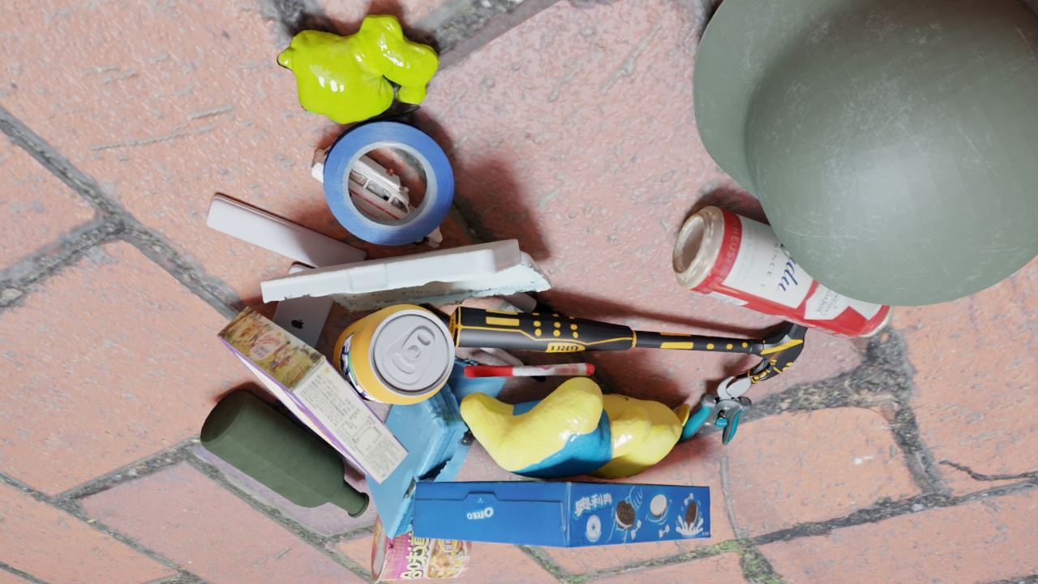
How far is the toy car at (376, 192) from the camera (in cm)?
57.3
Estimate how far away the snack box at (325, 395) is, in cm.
67.0
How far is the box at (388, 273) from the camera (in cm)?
59.1
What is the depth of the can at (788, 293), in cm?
58.8
